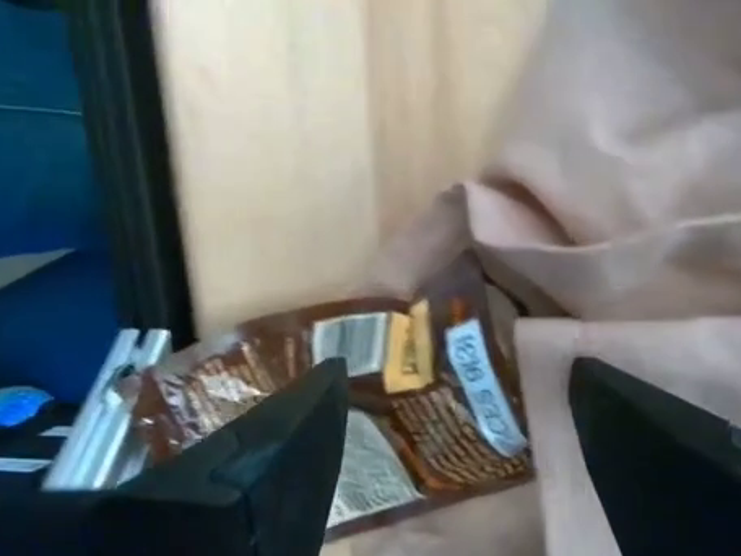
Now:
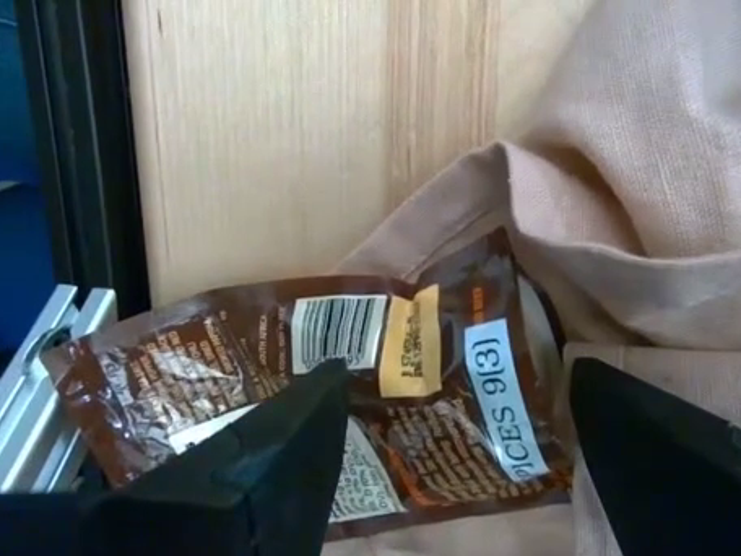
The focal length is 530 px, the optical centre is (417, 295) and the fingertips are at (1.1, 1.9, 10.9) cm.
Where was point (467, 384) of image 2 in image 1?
[452, 375]
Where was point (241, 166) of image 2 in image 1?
[264, 219]
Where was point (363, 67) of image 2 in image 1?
[354, 133]
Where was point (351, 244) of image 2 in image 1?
[356, 274]
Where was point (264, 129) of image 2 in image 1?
[280, 189]
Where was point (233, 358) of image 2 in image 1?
[267, 377]
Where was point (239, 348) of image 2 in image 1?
[272, 368]
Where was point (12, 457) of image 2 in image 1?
[95, 472]
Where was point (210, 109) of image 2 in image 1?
[236, 175]
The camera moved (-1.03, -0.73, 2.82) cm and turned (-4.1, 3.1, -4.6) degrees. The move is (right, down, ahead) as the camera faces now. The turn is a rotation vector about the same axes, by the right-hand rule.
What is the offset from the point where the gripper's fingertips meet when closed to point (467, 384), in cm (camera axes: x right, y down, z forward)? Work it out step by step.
Same point in image 1: (452, 375)
Lens distortion: small
Corrected for the turn = (452, 375) rotated by (4.1, -3.1, 4.6) degrees = (418, 338)
Parallax in x = 418 - 467 = -49 px
Pixels from centre = 418 - 417 = 1 px
Depth = (focal length * move right - pixels from centre * move ahead) / parallax = (530 * (-1.03) - 1 * 2.82) / (-49) = (-545.9 - 2.82) / (-49) = -548.72 / (-49) = 11.2 cm
Right of the camera = (x - centre x) * depth / focal length = (467 - 417) * 11.2 / 530 = 1.1 cm
Down from the camera = (y - centre y) * depth / focal length = (384 - 295) * 11.2 / 530 = 1.9 cm
Offset = (right, down, depth) - fingertips = (1.1, 1.9, 11.2) - (1.1, 1.9, 10.9) = (0.0, 0.0, 0.3) cm
Would the fingertips close on that exact spot? yes
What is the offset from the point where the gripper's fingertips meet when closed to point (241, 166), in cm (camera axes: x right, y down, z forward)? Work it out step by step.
Same point in image 1: (264, 219)
Lens distortion: small
Corrected for the turn = (264, 219) rotated by (4.1, -3.1, 4.6) degrees = (238, 165)
Parallax in x = 238 - 241 = -3 px, too small to triangulate
Depth by eye ~ 14.6 cm
Right of the camera = (x - centre x) * depth / focal length = (241 - 417) * 14.6 / 530 = -4.8 cm
Down from the camera = (y - centre y) * depth / focal length = (166 - 295) * 14.6 / 530 = -3.6 cm
Offset = (right, down, depth) - fingertips = (-4.8, -3.6, 14.6) - (1.1, 1.9, 10.9) = (-5.9, -5.5, 3.7) cm
Would the fingertips close on that exact spot? no
